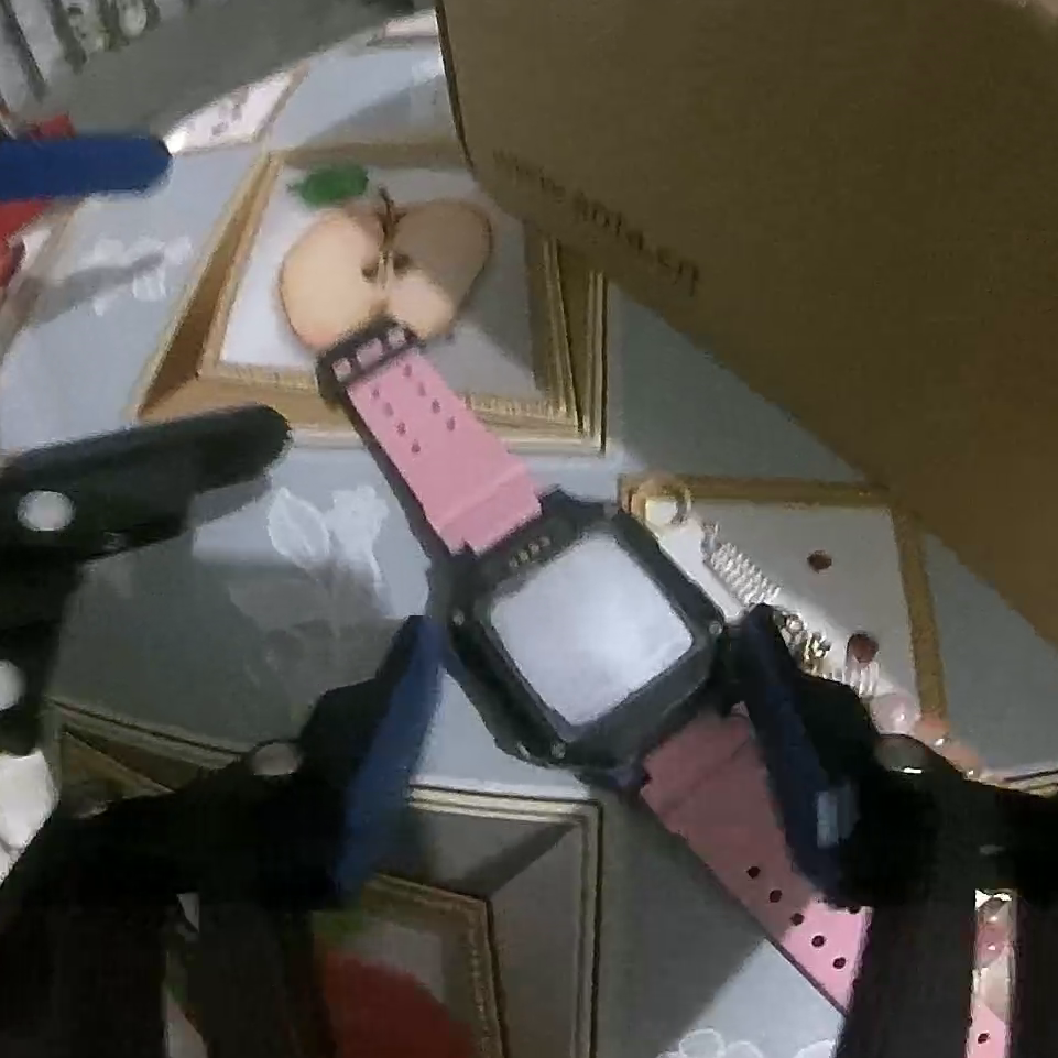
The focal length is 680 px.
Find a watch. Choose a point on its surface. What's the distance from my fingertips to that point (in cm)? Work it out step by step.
Where the fingertips would meet: at (587, 649), depth: about 12.9 cm
Watch: at (592, 641), depth: about 11.5 cm
Forward = object depth - fingertip depth = 11.5 - 12.9 = -1.4 cm
Right of the fingertips: about 0.1 cm
Down from the fingertips: about -0.6 cm
Straight-line distance = sqrt(forward^2 + right^2 + down^2) = sqrt((-1.4)^2 + 0.1^2 + (-0.6)^2) = 1.5 cm
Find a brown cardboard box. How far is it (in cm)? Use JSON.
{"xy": [996, 199], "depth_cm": 7.7}
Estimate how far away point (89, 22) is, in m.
1.393
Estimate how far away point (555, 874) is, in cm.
10.6
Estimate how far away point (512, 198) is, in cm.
18.9
